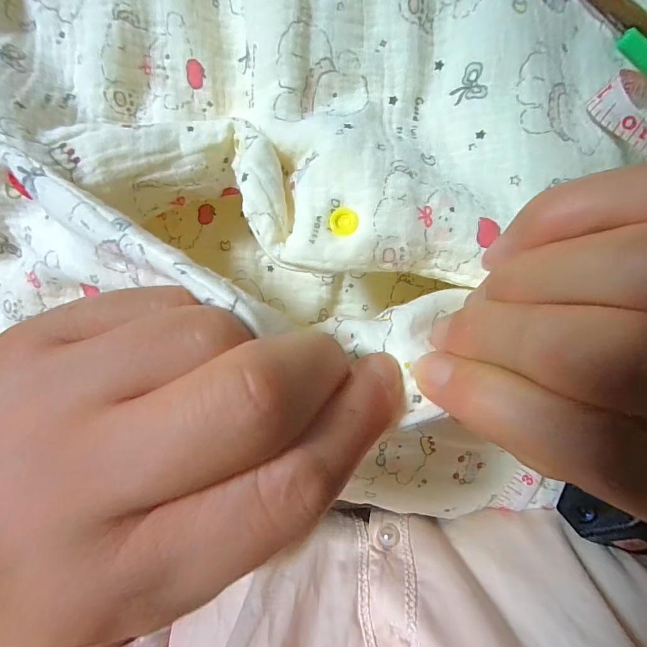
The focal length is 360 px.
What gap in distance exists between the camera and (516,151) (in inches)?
5.33

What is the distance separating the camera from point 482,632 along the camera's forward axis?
0.496 ft

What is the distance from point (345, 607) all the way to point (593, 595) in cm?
11.3

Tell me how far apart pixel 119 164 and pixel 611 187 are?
0.160 meters

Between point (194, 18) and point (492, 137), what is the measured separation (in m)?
0.143

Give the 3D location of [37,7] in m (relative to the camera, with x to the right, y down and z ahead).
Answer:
(-0.127, -0.140, 0.158)

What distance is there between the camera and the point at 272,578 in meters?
0.191

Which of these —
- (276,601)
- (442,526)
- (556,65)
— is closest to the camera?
(556,65)

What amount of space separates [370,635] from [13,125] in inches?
10.78

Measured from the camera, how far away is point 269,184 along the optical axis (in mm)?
133

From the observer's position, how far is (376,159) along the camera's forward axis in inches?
5.06

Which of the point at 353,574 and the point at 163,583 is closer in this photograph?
the point at 163,583

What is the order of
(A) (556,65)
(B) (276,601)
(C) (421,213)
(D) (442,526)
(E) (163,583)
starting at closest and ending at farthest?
1. (E) (163,583)
2. (C) (421,213)
3. (A) (556,65)
4. (B) (276,601)
5. (D) (442,526)

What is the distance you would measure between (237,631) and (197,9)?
290mm

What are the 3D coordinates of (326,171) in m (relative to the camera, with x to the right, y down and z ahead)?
(0.001, -0.055, 0.129)

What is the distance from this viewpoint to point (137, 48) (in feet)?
0.533

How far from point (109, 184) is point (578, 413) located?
17.2cm

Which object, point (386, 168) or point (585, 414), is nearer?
point (585, 414)

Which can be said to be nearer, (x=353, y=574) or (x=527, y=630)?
(x=527, y=630)

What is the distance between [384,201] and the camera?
0.408ft

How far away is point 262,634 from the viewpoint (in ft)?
0.559

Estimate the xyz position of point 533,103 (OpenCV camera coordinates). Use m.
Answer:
(0.082, -0.086, 0.139)

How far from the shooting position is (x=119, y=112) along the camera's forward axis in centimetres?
16.4
